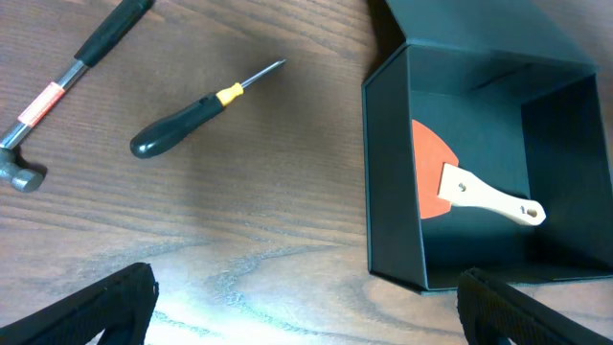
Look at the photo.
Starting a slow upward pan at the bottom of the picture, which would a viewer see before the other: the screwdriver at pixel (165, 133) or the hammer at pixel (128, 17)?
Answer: the screwdriver
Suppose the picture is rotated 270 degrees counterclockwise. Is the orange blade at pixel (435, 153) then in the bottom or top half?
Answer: bottom
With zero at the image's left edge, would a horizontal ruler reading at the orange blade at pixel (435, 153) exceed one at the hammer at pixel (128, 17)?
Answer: yes
